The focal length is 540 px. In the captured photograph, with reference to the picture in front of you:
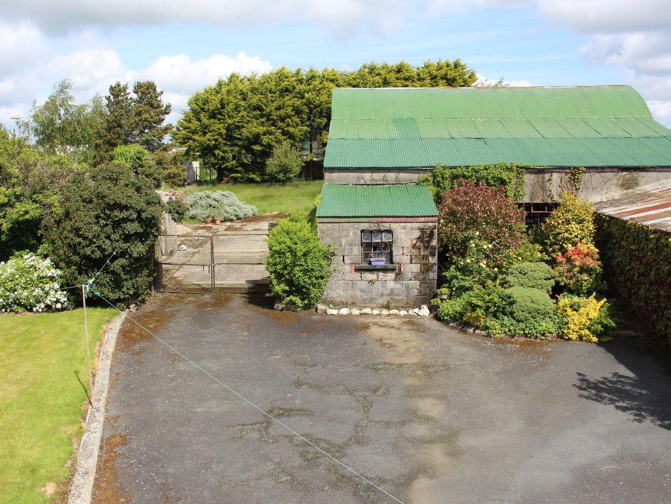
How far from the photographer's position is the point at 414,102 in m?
22.9

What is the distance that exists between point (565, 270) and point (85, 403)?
12.9 meters

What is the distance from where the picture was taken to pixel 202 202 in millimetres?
34083

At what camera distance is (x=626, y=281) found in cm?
1484

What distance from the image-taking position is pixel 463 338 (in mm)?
14265

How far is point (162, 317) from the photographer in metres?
16.3

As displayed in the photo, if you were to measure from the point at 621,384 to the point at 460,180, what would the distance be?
8594 millimetres

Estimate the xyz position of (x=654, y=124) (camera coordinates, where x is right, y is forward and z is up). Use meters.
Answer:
(12.59, 21.47, 5.02)

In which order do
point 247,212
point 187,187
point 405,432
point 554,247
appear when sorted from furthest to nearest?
point 187,187, point 247,212, point 554,247, point 405,432

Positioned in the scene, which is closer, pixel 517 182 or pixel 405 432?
pixel 405 432

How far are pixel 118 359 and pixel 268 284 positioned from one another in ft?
24.2

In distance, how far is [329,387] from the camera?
11.5 m

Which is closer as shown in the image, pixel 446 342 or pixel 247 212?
pixel 446 342

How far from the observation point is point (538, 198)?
61.2ft

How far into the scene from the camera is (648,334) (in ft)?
44.6

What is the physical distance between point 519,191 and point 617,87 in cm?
901

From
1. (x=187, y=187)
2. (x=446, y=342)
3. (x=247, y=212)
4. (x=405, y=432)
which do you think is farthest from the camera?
(x=187, y=187)

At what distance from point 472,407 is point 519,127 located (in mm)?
14170

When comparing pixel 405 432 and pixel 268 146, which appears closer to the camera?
pixel 405 432

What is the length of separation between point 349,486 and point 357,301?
867 cm

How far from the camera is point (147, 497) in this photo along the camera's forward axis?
799cm

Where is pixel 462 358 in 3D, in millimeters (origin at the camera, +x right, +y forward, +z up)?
(3033, 12941, -2545)

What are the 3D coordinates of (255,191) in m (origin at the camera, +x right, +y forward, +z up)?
(-6.24, 41.92, 4.70)
